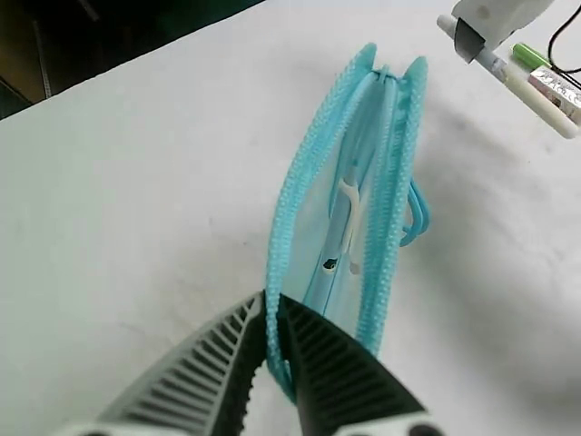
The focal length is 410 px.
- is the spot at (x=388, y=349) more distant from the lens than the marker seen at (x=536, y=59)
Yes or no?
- no
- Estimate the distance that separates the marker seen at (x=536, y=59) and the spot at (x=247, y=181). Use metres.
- 0.238 meters
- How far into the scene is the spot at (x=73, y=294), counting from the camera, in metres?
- 0.322 meters
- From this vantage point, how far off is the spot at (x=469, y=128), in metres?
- 0.311 meters
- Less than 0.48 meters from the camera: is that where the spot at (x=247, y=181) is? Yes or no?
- yes
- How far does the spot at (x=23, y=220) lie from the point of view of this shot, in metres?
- 0.348 meters
